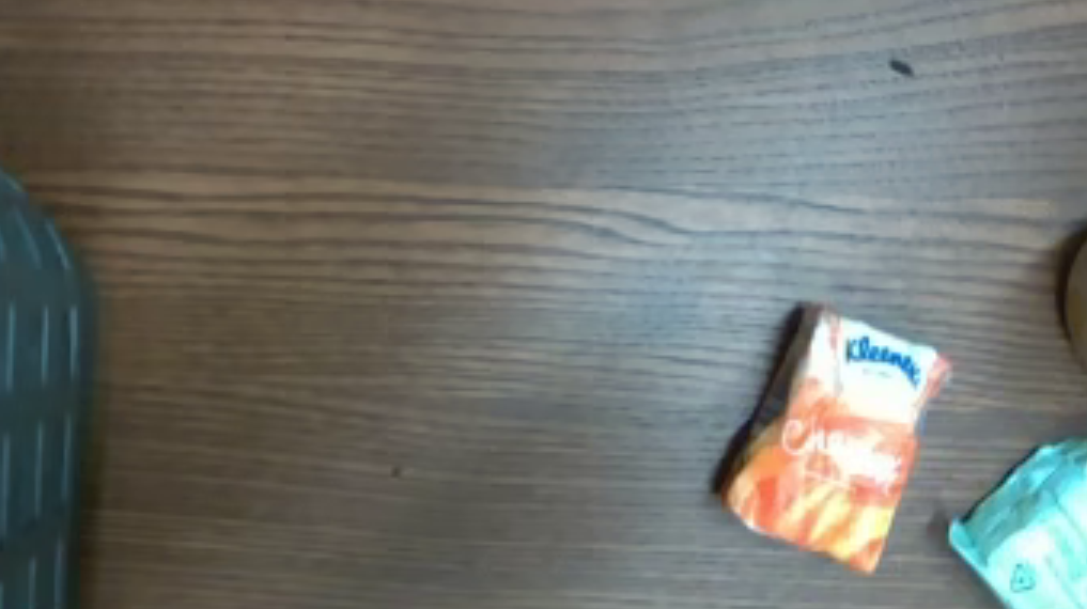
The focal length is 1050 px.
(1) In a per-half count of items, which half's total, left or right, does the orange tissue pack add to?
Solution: right
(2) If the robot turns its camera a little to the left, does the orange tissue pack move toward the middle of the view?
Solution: no
